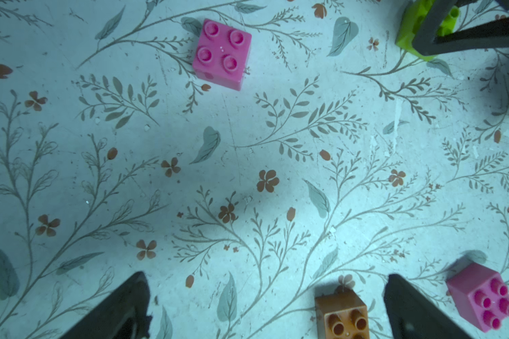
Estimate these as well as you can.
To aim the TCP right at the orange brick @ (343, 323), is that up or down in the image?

down

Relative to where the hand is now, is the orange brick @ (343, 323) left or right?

right

